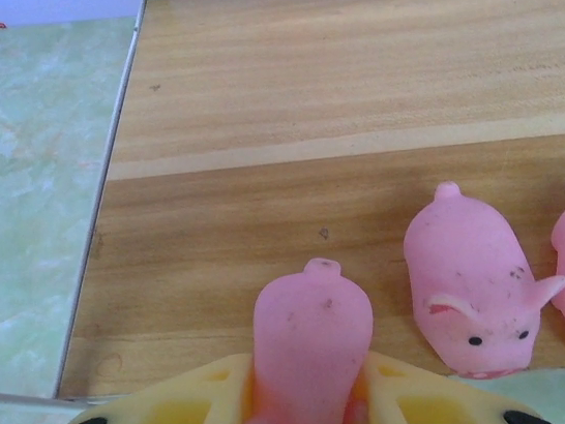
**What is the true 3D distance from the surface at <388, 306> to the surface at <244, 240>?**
5.2 cm

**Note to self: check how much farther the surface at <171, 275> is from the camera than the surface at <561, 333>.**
2.9 cm

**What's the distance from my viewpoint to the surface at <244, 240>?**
13.8 cm

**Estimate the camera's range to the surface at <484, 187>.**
13.4 cm

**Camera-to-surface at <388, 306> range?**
12.0 cm

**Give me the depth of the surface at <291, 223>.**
13.8 cm

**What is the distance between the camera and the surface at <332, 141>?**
15.3 cm

